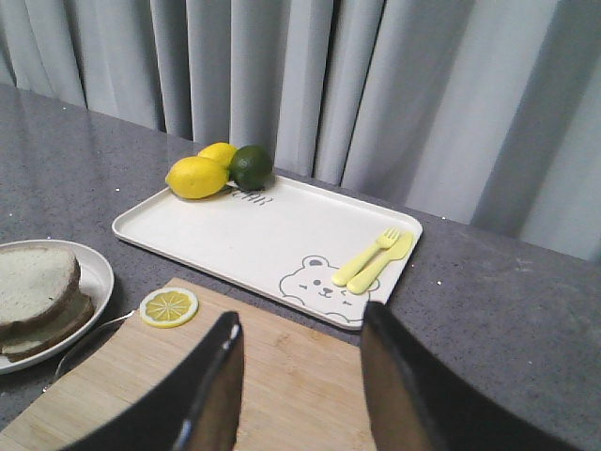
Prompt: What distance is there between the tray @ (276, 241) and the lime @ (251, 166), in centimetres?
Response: ~14.0 centimetres.

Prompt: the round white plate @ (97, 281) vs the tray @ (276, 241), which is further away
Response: The tray.

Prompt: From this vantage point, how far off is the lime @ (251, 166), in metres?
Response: ~0.705 metres.

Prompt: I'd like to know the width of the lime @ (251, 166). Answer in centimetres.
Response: ~6.8 centimetres.

